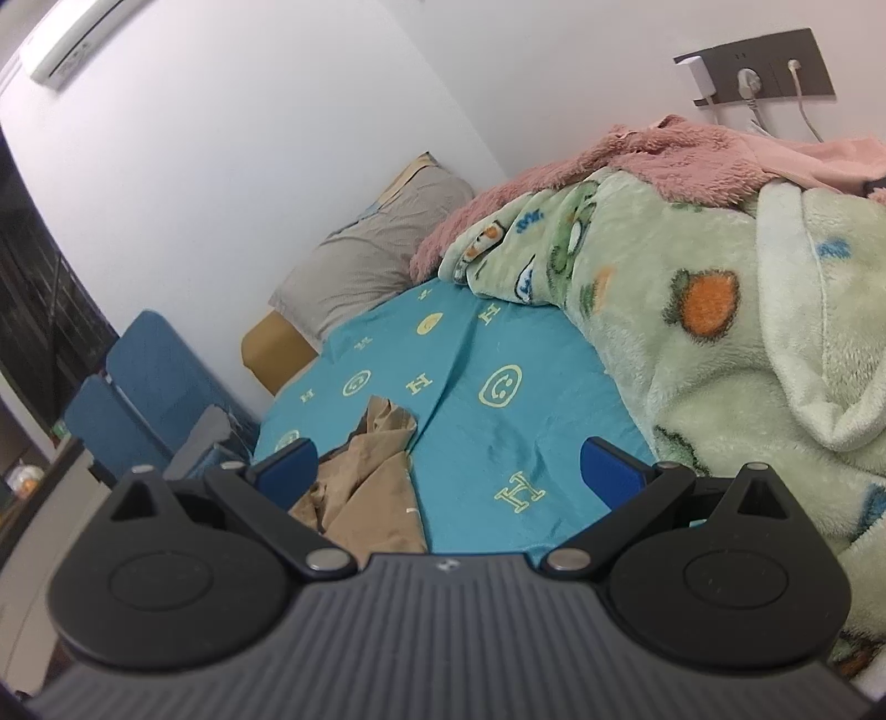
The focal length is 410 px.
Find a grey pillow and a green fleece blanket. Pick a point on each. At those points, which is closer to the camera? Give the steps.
Grey pillow: pixel (377, 255), depth ≈ 114.9 cm
Green fleece blanket: pixel (720, 344), depth ≈ 21.0 cm
Depths: 21.0 < 114.9
Closer: green fleece blanket
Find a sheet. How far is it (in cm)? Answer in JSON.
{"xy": [499, 438], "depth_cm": 48.6}
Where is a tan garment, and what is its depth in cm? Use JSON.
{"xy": [366, 477], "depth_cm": 51.3}
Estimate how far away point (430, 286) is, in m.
1.053
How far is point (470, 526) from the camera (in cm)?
38.2
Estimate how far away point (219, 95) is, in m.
1.055
